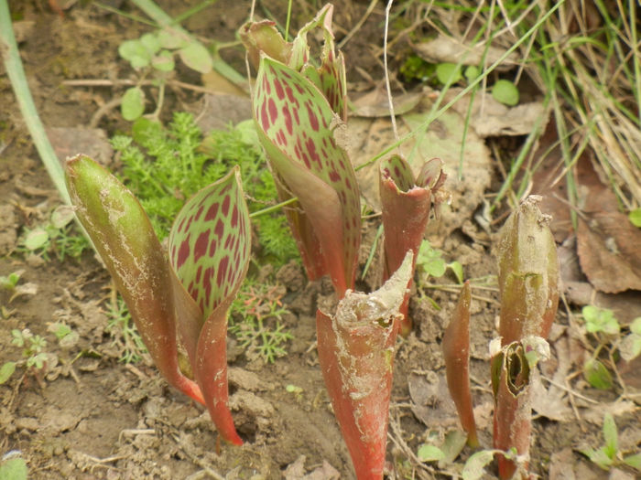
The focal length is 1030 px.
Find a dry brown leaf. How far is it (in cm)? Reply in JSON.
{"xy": [426, 150], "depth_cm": 39.1}
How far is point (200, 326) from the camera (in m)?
0.280
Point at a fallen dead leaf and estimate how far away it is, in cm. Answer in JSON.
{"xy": [461, 50], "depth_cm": 41.8}
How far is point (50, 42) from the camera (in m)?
0.417
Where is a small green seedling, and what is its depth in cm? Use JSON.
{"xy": [158, 65], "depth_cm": 39.6}
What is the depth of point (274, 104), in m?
0.287
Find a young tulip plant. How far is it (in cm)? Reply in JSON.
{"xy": [173, 276], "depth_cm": 26.7}
